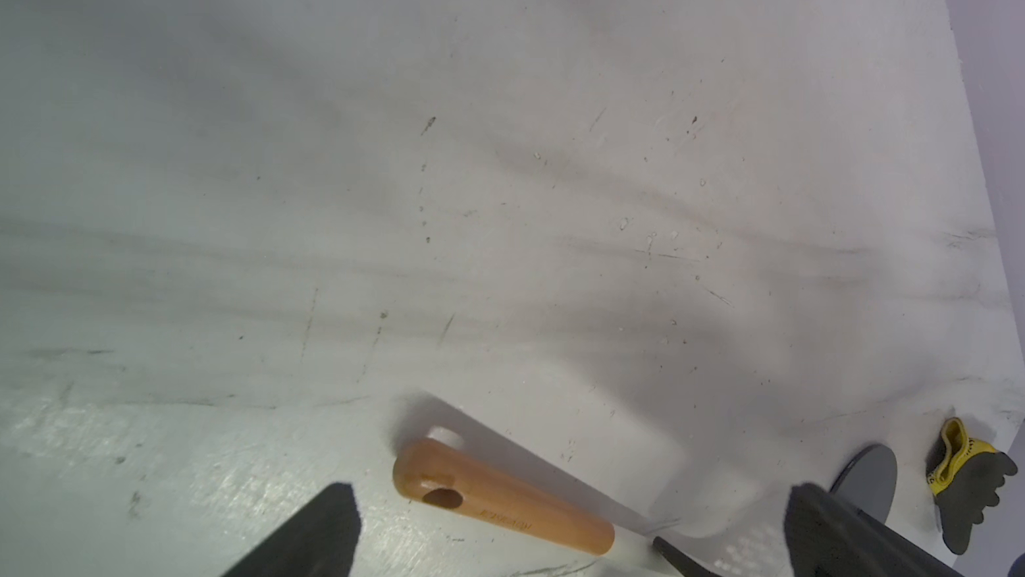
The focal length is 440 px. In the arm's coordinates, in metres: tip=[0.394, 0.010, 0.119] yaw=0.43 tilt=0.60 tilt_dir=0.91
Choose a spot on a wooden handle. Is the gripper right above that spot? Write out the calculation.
Wooden handle: pixel (437, 475)
Going straight down, the gripper lands at: (449, 346)
Error right in the image ≈ -0.011 m
Error up in the image ≈ -0.045 m
Image right, in the arm's axes = (cos(yaw), sin(yaw)) = (cos(0.43), sin(0.43)) = (0.909, 0.417)
Image up, in the arm's axes = (-sin(yaw), cos(yaw)) = (-0.417, 0.909)
Move = error right × image right + error up × image up = -0.011 × (0.909, 0.417) + (-0.045) × (-0.417, 0.909) = (0.009, -0.045) m
Goal = tip + move = (0.394, 0.010) + (0.009, -0.045) = (0.403, -0.035) m
Length of the move = √(0.009² + (-0.045)²) = 0.046 m
Lined up (within 0.02 m)? 0.046 ≥ 0.02, so no
